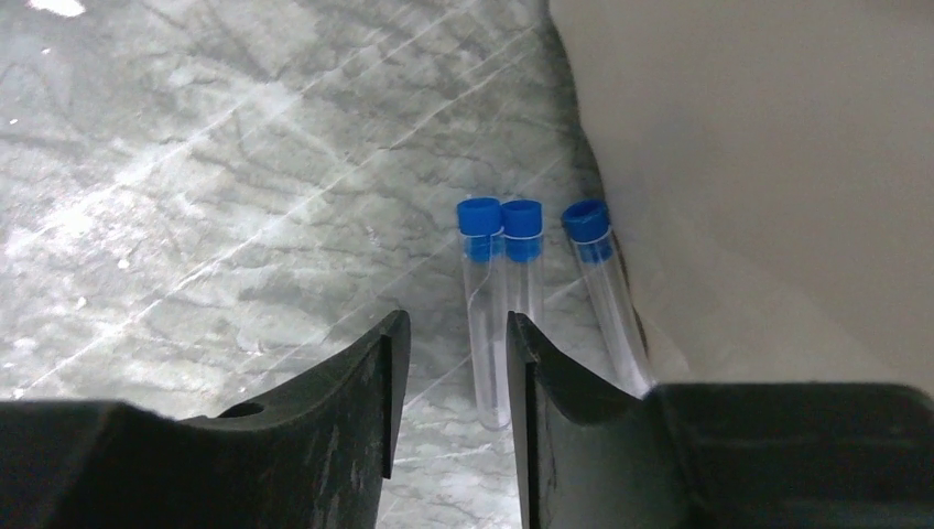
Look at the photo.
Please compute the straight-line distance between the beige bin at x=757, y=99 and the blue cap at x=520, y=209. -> ~7.9cm
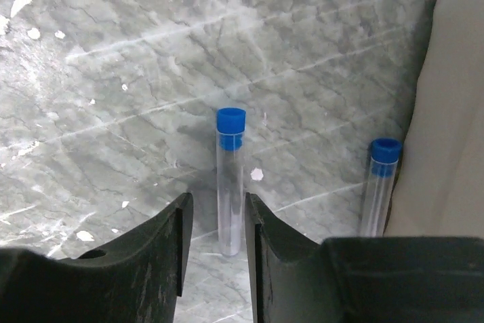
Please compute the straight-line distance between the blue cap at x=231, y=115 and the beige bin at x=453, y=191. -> ~9.7cm
